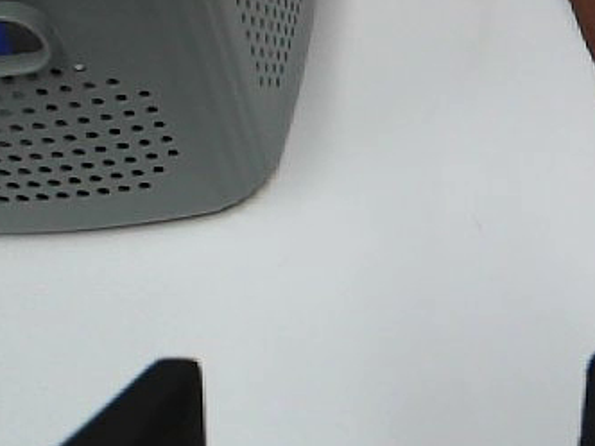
The basket at pixel <124, 65>: left or right of the hand? -> left
how much further forward from the fingertips to the basket at pixel <124, 65>
Round it. -> 28 cm
